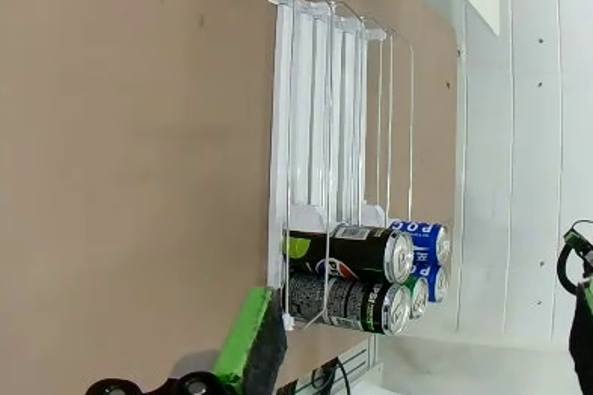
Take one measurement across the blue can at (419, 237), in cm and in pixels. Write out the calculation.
True size: about 5.1 cm
Edge pixels: (417, 261), (422, 222)
Size in the image = sqrt((422 - 417)^2 + (261 - 222)^2) = 39 px
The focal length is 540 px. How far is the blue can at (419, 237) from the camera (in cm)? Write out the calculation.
Distance = focal length * true size / size in the image = 540 * 5.1 / 39 = 70.6 cm
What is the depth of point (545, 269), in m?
1.94
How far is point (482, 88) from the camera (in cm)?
211.2
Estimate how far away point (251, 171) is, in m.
0.57
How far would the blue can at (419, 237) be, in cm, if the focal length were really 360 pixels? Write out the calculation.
Distance = focal length * true size / size in the image = 360 * 5.1 / 39 = 47.1 cm
